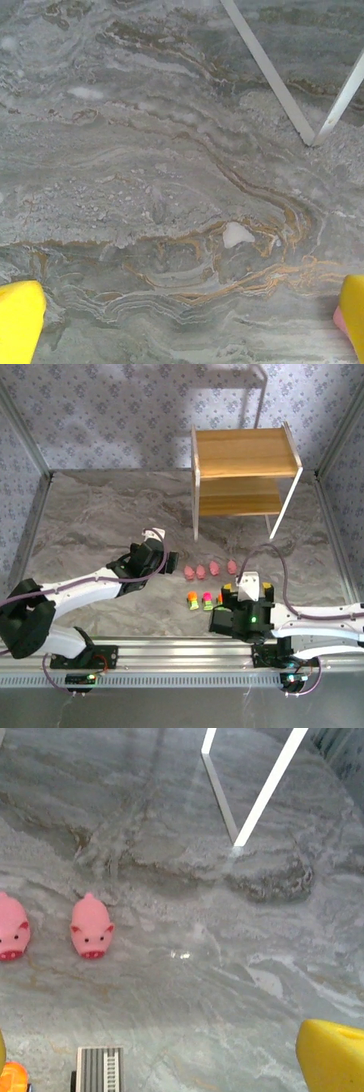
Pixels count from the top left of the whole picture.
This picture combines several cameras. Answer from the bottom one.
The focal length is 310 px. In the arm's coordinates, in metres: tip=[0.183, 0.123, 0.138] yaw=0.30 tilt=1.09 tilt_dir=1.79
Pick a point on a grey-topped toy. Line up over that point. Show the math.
Grey-topped toy: at (100, 1087)
Going straight down, the gripper lands at: (129, 1086)
Error right in the image ~ -0.015 m
Error up in the image ~ -0.001 m
Image right, in the arm's axes = (cos(yaw), sin(yaw)) = (cos(0.30), sin(0.30)) = (0.955, 0.296)
Image up, in the arm's axes = (-sin(yaw), cos(yaw)) = (-0.296, 0.955)
Move = error right * image right + error up * image up = -0.015 * (0.955, 0.296) + (-0.001) * (-0.296, 0.955) = (-0.014, -0.005) m
Target = tip + move = (0.183, 0.123) + (-0.014, -0.005) = (0.169, 0.118) m
Distance to move = sqrt((-0.014)**2 + (-0.005)**2) = 0.015 m
Lined up before moving (within 0.02 m)? 0.015 < 0.02, so yes
